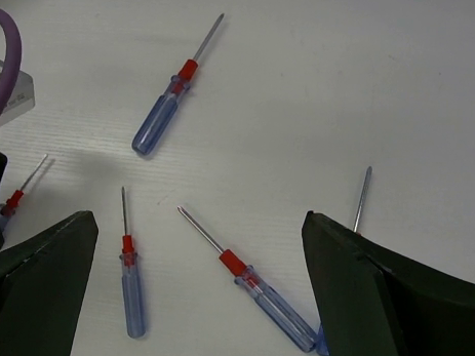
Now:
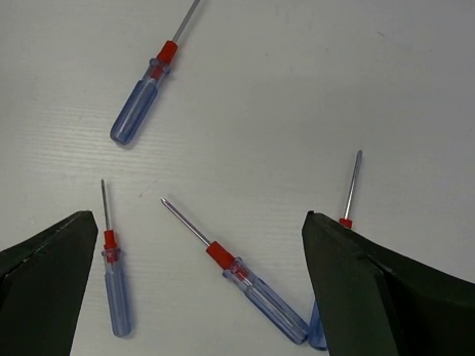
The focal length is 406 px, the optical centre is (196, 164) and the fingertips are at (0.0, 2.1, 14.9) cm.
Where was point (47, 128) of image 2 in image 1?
[73, 138]
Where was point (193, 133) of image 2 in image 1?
[210, 146]
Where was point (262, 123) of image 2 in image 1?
[275, 139]
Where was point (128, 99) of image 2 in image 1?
[150, 112]
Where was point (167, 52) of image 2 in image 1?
[188, 70]
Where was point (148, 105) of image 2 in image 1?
[168, 118]
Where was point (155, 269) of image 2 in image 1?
[170, 274]
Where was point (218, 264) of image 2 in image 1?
[230, 271]
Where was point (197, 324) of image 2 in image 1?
[208, 329]
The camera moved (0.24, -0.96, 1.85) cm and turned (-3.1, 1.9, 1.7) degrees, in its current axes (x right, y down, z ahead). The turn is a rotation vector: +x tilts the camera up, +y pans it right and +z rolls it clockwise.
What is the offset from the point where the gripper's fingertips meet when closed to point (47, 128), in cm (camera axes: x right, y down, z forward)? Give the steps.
Same point in image 1: (73, 138)
Lens distortion: small
Without the rotation = (73, 138) rotated by (3.1, -1.9, -1.7) degrees = (56, 119)
Shift in x = 56 − 47 = 9 px, too small to triangulate
Depth by eye ≈ 36.1 cm
Right of the camera = (x − centre x) × depth / focal length = (47 − 196) × 36.1 / 406 = -13.2 cm
Down from the camera = (y − centre y) × depth / focal length = (128 − 164) × 36.1 / 406 = -3.2 cm
Offset = (right, down, depth) − fingertips = (-13.2, -3.2, 36.1) − (0.0, 2.1, 14.9) = (-13.2, -5.3, 21.2) cm
Would closing now pinch that exact spot? no
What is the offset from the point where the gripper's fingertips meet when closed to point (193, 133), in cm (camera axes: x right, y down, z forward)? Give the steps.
Same point in image 1: (210, 146)
Lens distortion: small
Without the rotation = (210, 146) rotated by (3.1, -1.9, -1.7) degrees = (196, 124)
Shift in y = 124 − 133 = -9 px, too small to triangulate
Depth by eye ≈ 35.5 cm
Right of the camera = (x − centre x) × depth / focal length = (193 − 196) × 35.5 / 406 = -0.3 cm
Down from the camera = (y − centre y) × depth / focal length = (133 − 164) × 35.5 / 406 = -2.7 cm
Offset = (right, down, depth) − fingertips = (-0.3, -2.7, 35.5) − (0.0, 2.1, 14.9) = (-0.3, -4.8, 20.6) cm
Would closing now pinch that exact spot? no
